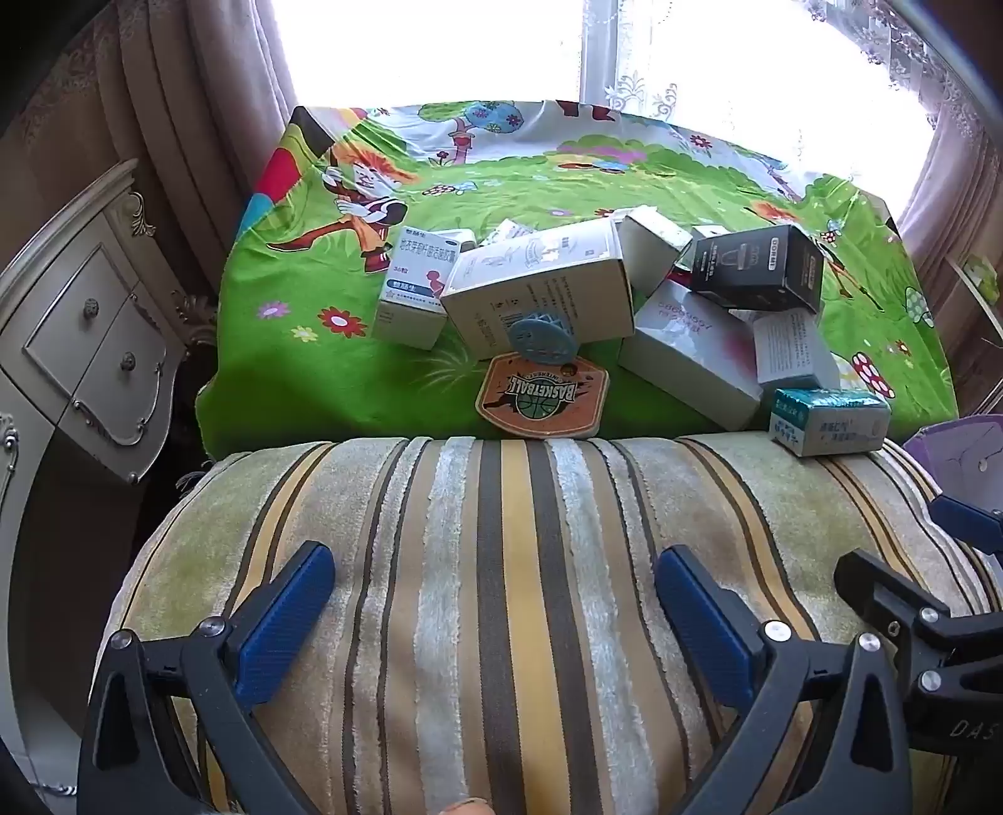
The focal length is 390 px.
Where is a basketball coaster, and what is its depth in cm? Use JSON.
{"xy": [541, 397], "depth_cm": 19.9}
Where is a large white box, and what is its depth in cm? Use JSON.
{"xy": [541, 288], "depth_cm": 18.3}
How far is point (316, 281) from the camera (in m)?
0.26
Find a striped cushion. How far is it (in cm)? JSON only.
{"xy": [501, 563], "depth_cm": 11.0}
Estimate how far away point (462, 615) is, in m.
0.10
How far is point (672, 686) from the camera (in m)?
0.08
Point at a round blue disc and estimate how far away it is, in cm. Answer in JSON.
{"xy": [541, 335], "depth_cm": 18.4}
